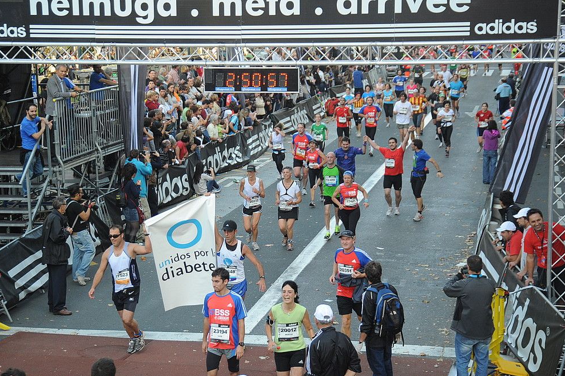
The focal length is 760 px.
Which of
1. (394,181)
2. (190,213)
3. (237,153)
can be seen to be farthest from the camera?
(237,153)

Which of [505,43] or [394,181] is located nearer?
[505,43]

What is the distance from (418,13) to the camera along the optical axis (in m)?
10.9

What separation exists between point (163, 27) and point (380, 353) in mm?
5862

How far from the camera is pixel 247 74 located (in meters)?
14.2

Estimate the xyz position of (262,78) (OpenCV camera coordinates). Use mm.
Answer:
(-388, -2082, 14441)

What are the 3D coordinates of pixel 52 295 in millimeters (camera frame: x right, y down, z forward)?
(-3979, 1858, 13012)

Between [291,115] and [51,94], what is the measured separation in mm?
16456

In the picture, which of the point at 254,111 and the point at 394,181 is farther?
the point at 254,111

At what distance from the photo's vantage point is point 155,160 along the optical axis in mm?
18914

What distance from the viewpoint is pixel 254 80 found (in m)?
14.3

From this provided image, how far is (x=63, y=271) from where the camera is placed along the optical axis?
1298 cm

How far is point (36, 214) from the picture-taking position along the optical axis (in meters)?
15.9

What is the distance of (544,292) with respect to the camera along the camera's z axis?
36.4 ft

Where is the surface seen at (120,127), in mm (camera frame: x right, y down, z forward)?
(-4189, -1557, 19570)

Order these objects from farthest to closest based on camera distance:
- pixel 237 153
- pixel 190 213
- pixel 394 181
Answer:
1. pixel 237 153
2. pixel 394 181
3. pixel 190 213

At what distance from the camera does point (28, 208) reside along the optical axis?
15.1 metres

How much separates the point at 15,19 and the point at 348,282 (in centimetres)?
651

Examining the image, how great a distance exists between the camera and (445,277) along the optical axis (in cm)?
1414

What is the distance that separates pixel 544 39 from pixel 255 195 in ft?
23.0

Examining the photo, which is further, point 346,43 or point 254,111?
point 254,111

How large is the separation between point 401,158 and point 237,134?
870cm

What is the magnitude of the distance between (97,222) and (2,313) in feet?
11.9
